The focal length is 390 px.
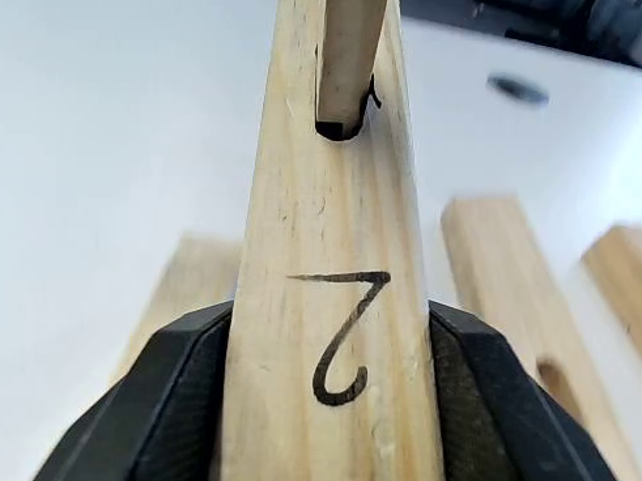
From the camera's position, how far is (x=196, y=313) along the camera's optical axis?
84 millimetres

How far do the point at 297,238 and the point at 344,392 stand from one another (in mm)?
36

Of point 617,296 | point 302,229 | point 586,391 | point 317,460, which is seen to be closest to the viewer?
point 317,460

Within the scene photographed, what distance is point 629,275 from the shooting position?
7.00 inches

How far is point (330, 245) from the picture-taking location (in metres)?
0.090

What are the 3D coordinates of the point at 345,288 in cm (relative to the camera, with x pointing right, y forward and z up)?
(0.5, 8.4, -1.0)

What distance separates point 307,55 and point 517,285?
11.4 centimetres

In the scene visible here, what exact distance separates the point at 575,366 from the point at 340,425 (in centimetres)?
10.6

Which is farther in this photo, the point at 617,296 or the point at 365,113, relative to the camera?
the point at 617,296

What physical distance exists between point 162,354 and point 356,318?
3.7 cm

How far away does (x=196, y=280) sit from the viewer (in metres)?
0.142

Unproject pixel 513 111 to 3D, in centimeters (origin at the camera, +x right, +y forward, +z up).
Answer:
(16.2, 34.0, 10.8)

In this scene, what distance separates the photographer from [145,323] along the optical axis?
5.05 inches

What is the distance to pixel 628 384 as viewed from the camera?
0.521 feet

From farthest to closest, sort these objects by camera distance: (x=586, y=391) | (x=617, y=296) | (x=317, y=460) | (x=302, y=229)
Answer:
(x=617, y=296) > (x=586, y=391) > (x=302, y=229) > (x=317, y=460)

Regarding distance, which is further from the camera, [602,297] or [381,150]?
[602,297]

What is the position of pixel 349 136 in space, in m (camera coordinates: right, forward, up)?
(0.008, 0.107, 0.027)

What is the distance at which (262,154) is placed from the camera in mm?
104

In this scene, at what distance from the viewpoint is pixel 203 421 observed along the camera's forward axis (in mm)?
68

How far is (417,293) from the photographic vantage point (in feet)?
0.280

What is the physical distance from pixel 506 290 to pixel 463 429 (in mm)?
102

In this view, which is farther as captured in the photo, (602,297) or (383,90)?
(602,297)
